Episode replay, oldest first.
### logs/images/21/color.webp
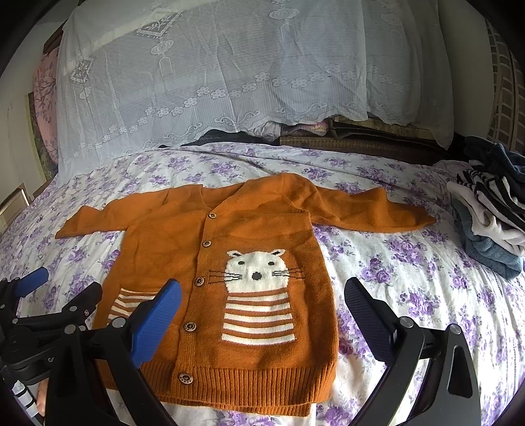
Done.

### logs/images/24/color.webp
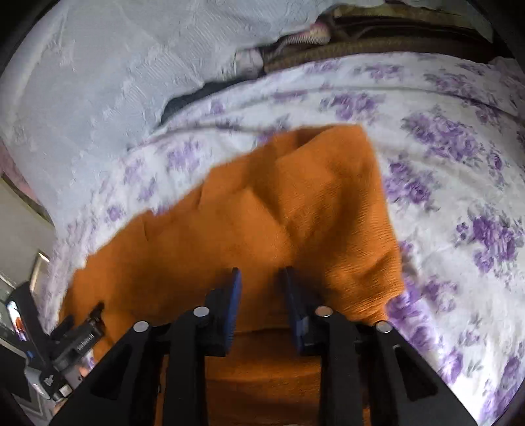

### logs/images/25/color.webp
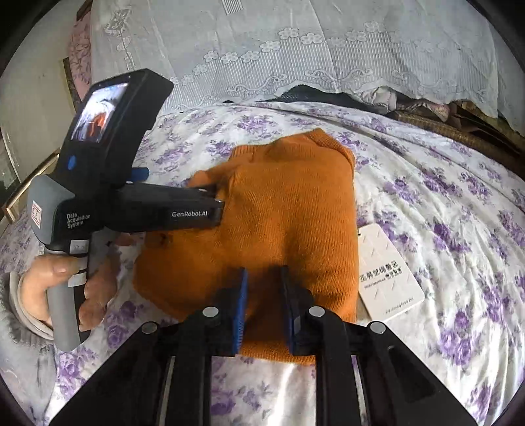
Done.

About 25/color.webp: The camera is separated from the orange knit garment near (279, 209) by 5 inches.
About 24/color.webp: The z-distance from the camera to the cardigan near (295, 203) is 5 inches.
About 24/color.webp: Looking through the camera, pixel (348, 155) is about 5 inches away.
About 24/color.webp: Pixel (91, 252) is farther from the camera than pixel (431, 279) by 7 inches.
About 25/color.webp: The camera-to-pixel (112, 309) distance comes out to 5 inches.
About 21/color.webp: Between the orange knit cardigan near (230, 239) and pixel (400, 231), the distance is 11 inches.
